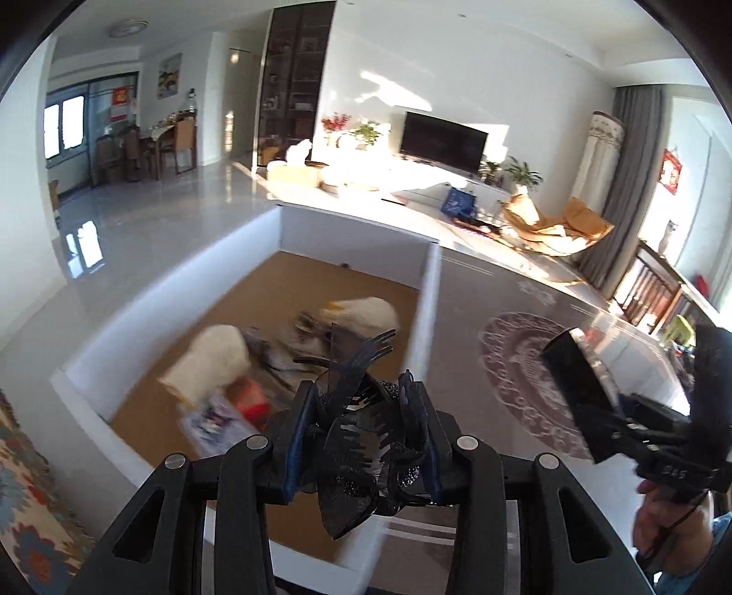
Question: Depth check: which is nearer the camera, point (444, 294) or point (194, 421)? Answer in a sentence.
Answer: Point (194, 421) is closest.

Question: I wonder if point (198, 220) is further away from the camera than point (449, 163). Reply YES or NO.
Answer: NO.

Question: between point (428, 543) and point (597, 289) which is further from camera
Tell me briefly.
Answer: Point (597, 289).

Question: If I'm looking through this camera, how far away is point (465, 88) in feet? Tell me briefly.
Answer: Estimated at 6.8 ft.

